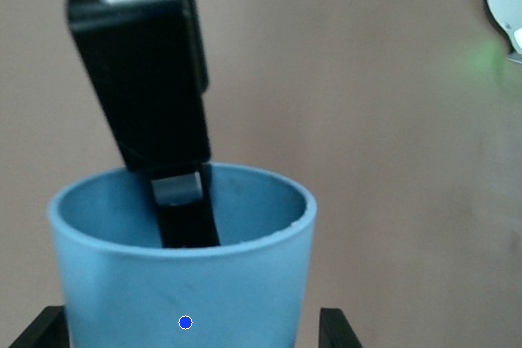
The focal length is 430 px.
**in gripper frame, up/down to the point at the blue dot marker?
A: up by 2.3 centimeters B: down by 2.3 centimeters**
A

